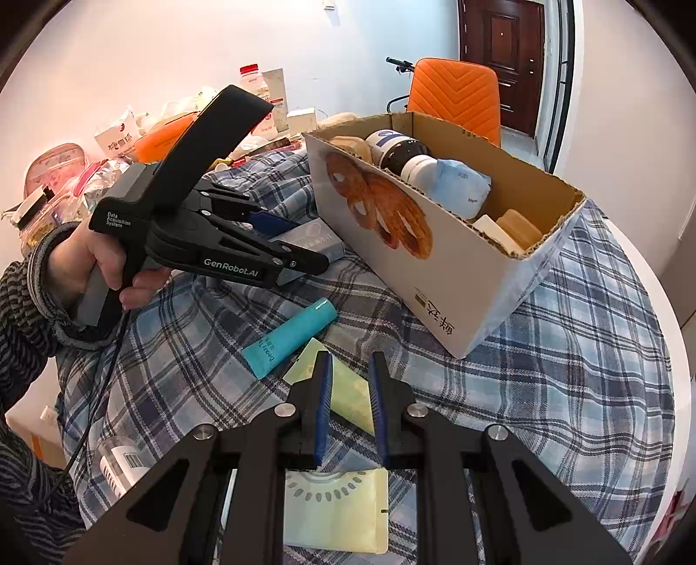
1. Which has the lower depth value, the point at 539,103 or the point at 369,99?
The point at 369,99
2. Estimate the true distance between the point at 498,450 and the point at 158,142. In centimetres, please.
61.4 cm
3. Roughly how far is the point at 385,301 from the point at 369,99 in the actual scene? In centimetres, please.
175.7 cm
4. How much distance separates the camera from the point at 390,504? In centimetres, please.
11.0 cm
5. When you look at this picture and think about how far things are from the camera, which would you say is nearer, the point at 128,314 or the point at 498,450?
The point at 498,450
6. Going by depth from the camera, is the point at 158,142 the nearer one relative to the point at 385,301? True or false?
False
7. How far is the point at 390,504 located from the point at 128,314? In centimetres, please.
25.1 cm
